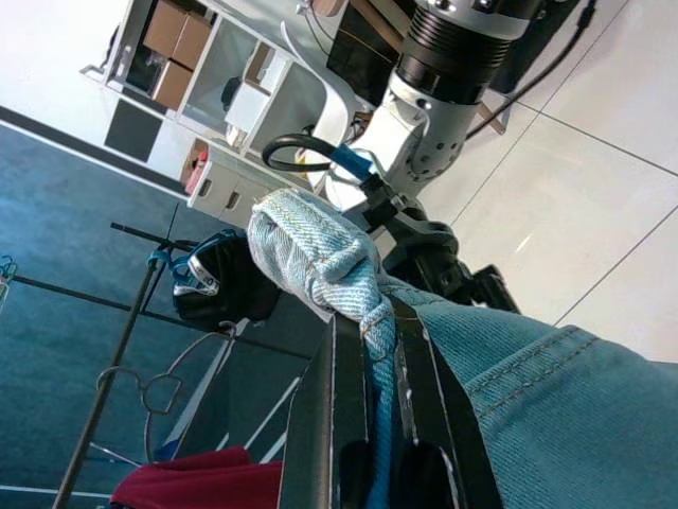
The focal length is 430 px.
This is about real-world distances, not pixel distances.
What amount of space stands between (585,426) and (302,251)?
3.50 inches

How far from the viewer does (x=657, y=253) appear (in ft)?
3.044

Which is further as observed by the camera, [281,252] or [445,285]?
[445,285]

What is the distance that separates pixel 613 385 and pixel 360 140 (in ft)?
0.735

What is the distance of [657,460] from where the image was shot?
0.387ft

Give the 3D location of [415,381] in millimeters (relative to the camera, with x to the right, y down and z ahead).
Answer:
(13, 22, 74)

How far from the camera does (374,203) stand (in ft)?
0.868

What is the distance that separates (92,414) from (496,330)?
906 mm

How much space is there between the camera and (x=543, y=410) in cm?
11.2

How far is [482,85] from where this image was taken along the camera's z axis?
0.893ft

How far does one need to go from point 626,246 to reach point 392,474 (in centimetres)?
111.7

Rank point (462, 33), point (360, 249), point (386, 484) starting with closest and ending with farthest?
point (386, 484) → point (360, 249) → point (462, 33)

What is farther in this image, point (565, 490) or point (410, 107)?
point (410, 107)

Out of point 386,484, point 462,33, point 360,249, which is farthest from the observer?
point 462,33

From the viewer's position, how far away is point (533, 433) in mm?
109

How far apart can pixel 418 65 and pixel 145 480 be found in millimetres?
817

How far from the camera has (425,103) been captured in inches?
10.88

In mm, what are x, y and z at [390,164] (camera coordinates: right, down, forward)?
(32, -58, 286)

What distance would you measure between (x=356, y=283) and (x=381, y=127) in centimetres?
21.7

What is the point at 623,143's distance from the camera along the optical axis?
105.2cm

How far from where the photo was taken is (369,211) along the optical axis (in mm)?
264

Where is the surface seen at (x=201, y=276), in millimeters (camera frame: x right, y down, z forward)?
(-346, 58, 1061)

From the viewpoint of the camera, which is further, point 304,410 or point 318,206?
point 318,206
